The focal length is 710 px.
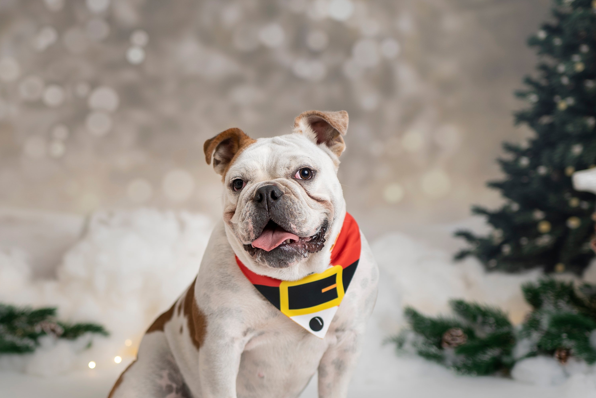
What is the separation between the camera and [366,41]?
4.22 meters

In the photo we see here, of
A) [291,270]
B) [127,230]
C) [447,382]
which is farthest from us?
[127,230]

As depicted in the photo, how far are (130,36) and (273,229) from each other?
2694mm

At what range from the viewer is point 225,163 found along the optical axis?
6.60 feet

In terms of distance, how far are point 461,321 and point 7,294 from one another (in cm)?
228

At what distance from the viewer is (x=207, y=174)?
13.5 feet

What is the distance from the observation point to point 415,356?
3.14 m

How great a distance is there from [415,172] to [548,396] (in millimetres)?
1762

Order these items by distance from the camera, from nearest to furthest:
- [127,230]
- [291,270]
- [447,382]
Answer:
[291,270], [447,382], [127,230]

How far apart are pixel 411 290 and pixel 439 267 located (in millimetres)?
217

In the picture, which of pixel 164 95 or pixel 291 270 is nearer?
pixel 291 270

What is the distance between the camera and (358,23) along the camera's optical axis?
422cm

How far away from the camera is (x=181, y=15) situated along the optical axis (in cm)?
412

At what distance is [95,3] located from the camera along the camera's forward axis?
159 inches

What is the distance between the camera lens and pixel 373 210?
13.9 ft

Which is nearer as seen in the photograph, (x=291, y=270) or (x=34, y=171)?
(x=291, y=270)

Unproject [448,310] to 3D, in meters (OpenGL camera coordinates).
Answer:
(0.77, -0.57, -3.65)

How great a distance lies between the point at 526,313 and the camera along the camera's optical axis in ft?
12.0

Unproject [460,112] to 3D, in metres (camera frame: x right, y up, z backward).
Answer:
(0.94, 0.50, -4.22)

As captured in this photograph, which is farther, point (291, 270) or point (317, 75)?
point (317, 75)

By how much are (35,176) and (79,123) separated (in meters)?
0.40

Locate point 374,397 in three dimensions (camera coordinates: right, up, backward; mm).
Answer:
(298, -772, -2757)

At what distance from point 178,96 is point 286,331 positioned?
2450 millimetres
